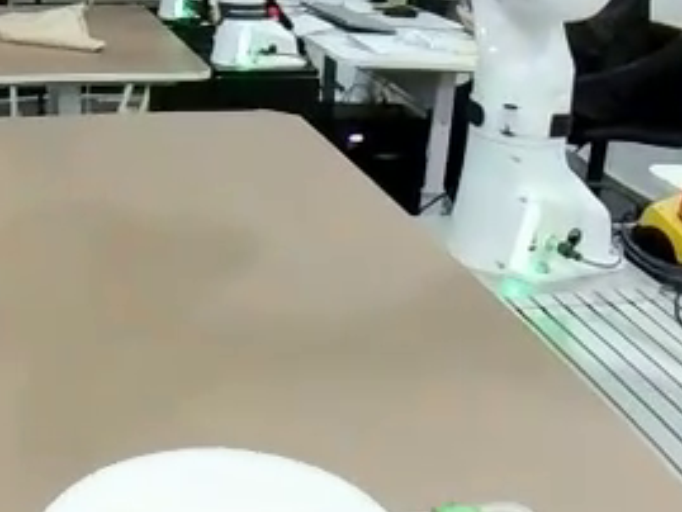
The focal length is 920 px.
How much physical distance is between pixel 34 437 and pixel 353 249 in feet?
1.097

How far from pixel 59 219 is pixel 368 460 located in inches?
15.26

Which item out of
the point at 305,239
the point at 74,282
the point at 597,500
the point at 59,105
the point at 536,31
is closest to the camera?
the point at 597,500

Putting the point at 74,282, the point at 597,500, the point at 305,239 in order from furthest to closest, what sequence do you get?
the point at 305,239, the point at 74,282, the point at 597,500

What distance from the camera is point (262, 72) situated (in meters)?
2.000

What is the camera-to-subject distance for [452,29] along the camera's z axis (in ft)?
8.613

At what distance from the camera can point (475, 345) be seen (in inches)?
22.62

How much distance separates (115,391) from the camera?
1.582 feet

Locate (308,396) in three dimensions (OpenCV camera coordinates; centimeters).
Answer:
(-1.7, 7.6, 49.7)

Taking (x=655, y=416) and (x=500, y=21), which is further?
(x=500, y=21)

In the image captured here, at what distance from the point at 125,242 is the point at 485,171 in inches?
17.73

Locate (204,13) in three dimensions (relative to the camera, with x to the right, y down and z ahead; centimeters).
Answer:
(-37.0, -68.2, 249.9)

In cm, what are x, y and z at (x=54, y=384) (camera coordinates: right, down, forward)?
(-15.5, 7.0, 47.9)

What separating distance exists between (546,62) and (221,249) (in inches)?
18.10

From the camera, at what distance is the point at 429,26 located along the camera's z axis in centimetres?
267.6

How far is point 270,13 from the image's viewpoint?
205.8 centimetres

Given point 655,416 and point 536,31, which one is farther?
point 536,31

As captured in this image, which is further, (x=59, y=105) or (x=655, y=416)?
(x=59, y=105)

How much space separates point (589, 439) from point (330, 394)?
0.475 feet

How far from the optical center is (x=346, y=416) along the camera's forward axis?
1.584 ft

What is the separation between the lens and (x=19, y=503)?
38.0 centimetres

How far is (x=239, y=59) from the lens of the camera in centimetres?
202.0

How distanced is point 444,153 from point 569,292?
133.3cm
